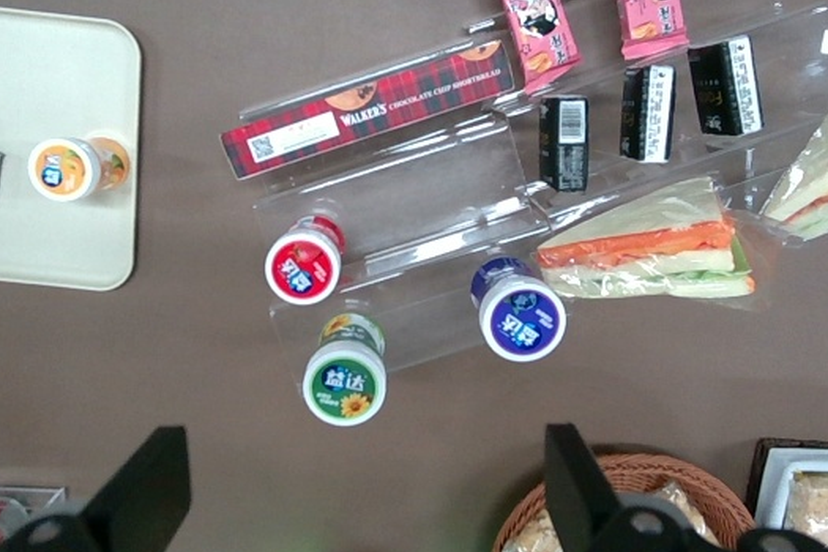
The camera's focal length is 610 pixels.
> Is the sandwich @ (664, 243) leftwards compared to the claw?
No.
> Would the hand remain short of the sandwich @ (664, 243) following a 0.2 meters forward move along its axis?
Yes.
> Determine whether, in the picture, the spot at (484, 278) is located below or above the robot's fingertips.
Above.
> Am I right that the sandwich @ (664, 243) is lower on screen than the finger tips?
No.
